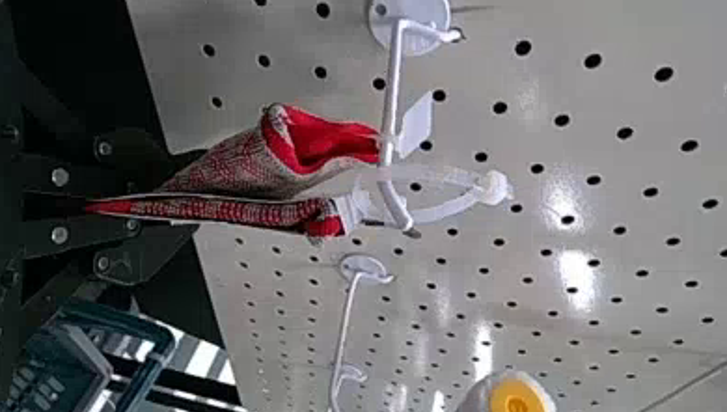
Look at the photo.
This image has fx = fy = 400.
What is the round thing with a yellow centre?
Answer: It looks like a roll of white material or tape on a yellow core, partly cut off by the photo's edge.
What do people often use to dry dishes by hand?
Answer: A tea towel
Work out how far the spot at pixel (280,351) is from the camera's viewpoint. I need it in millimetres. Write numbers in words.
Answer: Four hundred twenty-three millimetres.
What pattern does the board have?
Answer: Rows of small dark holes
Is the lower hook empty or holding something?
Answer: The lower hook has no fabric item hanging on it.
